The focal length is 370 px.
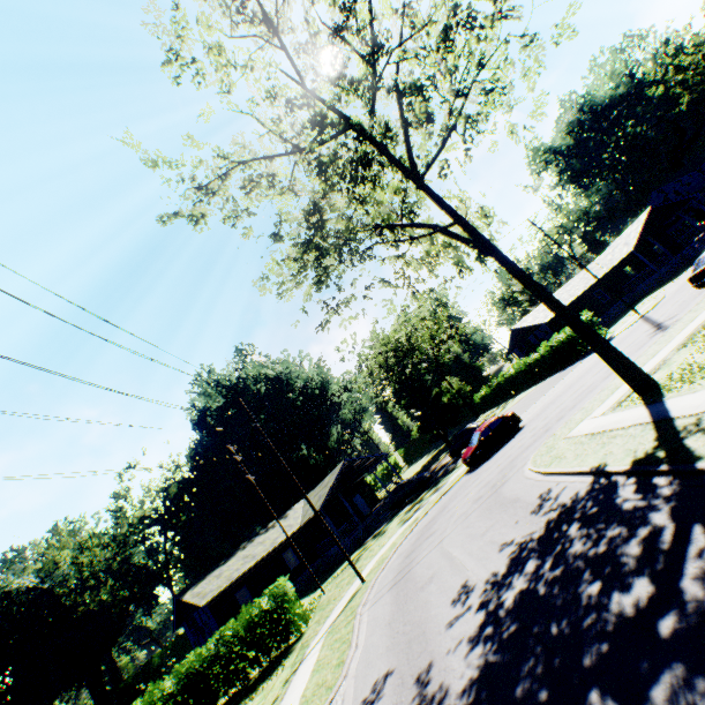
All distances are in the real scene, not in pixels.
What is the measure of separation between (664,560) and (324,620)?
1649 cm

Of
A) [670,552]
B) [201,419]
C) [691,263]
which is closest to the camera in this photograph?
[670,552]

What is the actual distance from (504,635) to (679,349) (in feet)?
45.0

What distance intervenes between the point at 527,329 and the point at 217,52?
43.1 metres

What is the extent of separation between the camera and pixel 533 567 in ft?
27.9

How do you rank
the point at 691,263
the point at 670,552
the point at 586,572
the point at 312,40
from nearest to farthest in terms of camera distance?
1. the point at 670,552
2. the point at 586,572
3. the point at 312,40
4. the point at 691,263

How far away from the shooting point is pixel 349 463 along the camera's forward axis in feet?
125

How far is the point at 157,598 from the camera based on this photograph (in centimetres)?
6116

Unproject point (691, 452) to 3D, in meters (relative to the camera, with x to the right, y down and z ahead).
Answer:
(7.04, 2.08, 7.67)

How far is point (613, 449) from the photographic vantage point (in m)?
10.7

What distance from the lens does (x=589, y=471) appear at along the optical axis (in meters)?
10.6

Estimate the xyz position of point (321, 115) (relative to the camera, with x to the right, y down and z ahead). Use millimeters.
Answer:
(-1162, -8822, 13724)

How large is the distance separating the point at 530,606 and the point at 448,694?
2217 millimetres

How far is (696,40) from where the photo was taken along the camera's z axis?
145ft

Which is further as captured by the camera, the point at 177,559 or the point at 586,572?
the point at 177,559

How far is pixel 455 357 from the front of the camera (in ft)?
255

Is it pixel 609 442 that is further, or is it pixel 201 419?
pixel 201 419

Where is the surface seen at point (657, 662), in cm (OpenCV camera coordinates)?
(373, 380, 454)

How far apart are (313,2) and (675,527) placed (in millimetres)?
16552

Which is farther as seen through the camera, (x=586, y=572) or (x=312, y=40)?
(x=312, y=40)

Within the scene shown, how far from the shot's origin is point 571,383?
2533 cm

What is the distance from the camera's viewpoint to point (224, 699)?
62.5 ft

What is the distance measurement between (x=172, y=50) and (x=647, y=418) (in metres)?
16.7
